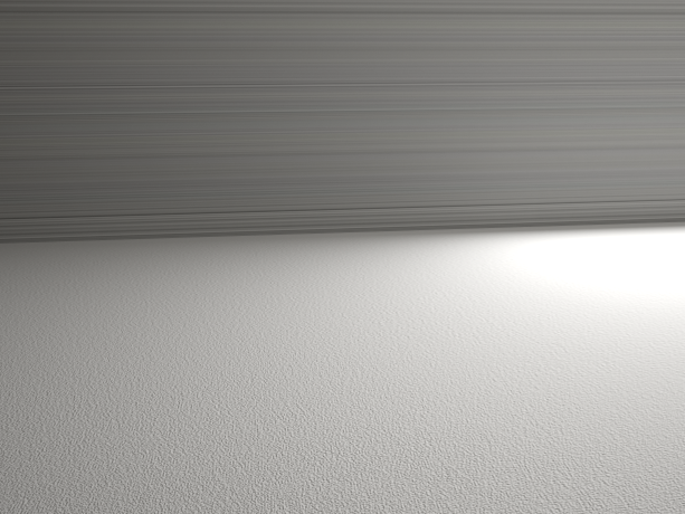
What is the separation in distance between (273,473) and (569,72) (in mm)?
2553

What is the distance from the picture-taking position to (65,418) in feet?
6.98

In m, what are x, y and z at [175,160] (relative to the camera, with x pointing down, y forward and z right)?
(-0.37, 3.84, -0.64)

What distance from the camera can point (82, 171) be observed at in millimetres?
3820

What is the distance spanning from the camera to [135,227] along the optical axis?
3.88 m

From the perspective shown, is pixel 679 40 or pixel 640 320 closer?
pixel 640 320

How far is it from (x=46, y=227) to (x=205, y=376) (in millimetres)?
1749

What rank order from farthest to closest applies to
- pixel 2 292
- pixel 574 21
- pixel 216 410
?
pixel 574 21
pixel 2 292
pixel 216 410

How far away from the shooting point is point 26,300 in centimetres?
305

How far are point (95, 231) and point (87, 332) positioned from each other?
1230 millimetres

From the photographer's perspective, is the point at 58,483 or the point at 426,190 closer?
the point at 58,483

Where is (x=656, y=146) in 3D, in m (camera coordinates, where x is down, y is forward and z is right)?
(-0.45, 3.98, 1.30)

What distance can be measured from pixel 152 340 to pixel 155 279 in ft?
2.13

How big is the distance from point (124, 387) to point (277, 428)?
45 cm

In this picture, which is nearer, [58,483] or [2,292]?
[58,483]

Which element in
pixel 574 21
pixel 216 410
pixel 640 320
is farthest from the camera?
pixel 574 21

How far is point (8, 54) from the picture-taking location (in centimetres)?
370

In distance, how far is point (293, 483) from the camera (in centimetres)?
180

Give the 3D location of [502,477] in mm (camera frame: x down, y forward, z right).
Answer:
(395, 1790, 288)

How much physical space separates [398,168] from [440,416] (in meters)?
1.96

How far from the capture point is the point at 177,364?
8.00ft

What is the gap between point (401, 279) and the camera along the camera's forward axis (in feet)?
10.5

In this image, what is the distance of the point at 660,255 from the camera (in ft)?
11.4
